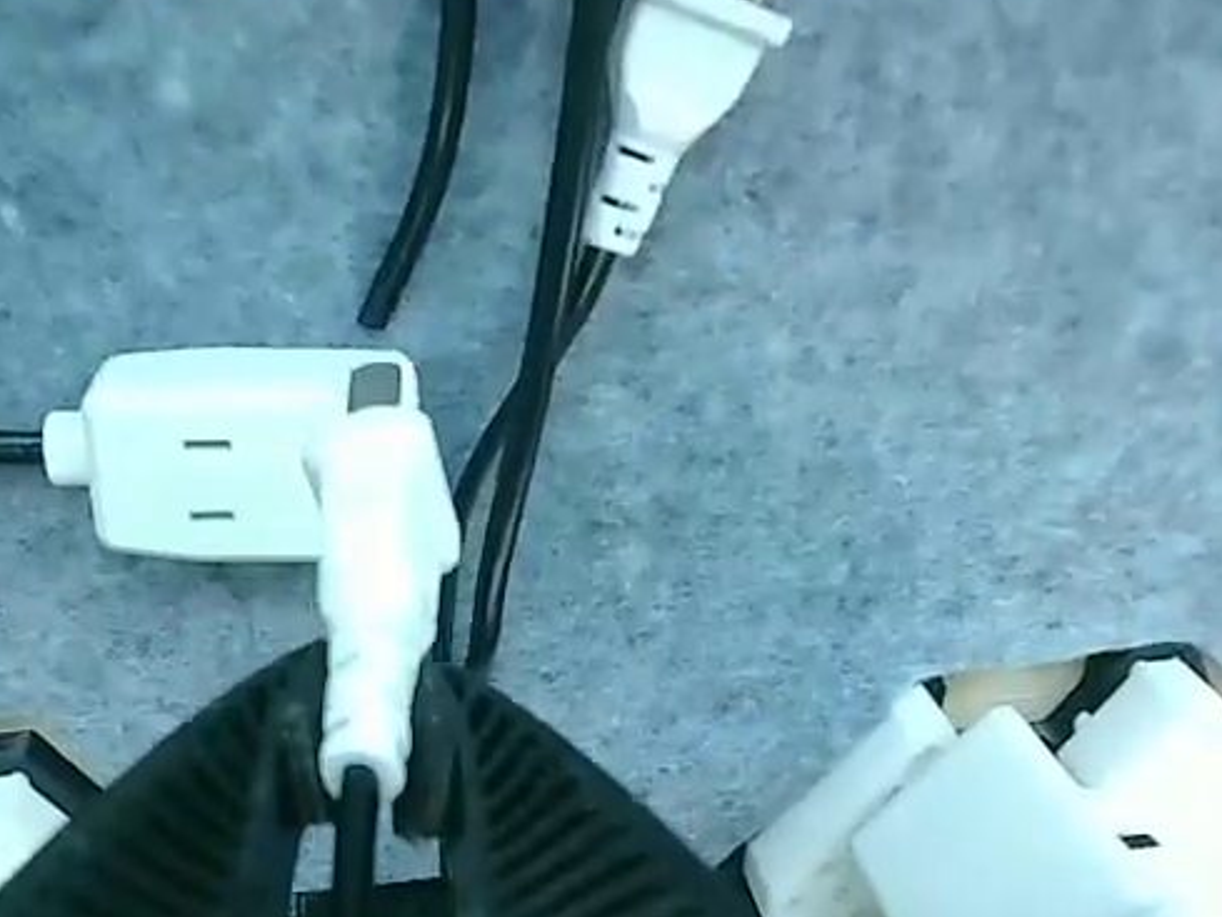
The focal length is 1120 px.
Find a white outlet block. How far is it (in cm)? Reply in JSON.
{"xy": [221, 456], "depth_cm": 16.3}
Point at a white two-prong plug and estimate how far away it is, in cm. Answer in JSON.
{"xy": [383, 545], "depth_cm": 12.4}
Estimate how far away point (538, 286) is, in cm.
16.2
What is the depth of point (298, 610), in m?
0.200
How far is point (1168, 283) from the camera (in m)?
0.188
